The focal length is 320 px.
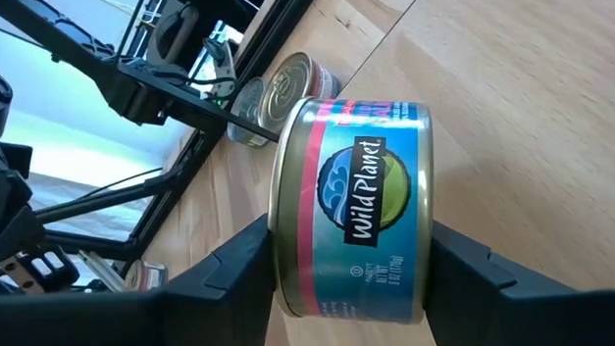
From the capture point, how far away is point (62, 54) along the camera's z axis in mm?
367

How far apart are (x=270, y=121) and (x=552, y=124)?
240 mm

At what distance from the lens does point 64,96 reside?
223.8 cm

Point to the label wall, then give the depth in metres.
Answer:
(373, 288), 0.086 metres

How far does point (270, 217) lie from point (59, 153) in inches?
97.48

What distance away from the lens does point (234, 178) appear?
437 millimetres

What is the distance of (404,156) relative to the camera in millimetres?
85

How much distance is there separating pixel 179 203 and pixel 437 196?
0.53m

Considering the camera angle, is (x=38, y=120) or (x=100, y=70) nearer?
(x=100, y=70)

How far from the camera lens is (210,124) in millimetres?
512

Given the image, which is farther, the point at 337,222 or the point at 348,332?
the point at 348,332

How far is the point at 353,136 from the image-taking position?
8.9 cm

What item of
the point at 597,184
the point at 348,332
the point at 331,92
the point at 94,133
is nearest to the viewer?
the point at 597,184

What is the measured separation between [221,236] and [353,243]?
1.181ft

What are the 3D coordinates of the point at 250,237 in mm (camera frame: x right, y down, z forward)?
(-15, 17, 85)

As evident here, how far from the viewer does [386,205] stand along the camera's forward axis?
0.08 metres

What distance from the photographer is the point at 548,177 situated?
0.385 ft

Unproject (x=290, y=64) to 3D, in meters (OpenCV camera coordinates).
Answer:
(-0.016, -0.108, 0.314)
